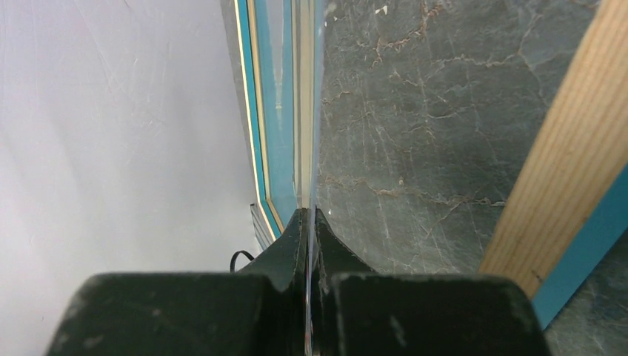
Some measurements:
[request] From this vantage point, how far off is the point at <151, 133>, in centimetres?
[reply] approximately 59.2 cm
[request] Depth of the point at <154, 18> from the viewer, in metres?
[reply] approximately 0.543 m
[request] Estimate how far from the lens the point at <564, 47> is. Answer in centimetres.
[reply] approximately 7.4 cm
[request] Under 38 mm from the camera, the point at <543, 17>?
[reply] nope
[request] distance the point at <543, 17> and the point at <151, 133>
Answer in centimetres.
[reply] approximately 62.7 cm
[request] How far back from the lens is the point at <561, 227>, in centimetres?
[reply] approximately 6.1 cm
